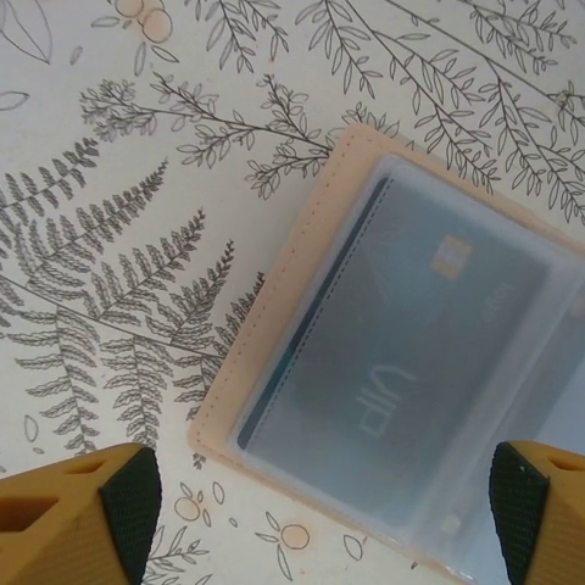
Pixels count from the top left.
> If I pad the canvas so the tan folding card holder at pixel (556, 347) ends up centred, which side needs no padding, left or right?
Left.
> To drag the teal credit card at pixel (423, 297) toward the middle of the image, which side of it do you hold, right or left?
Left.
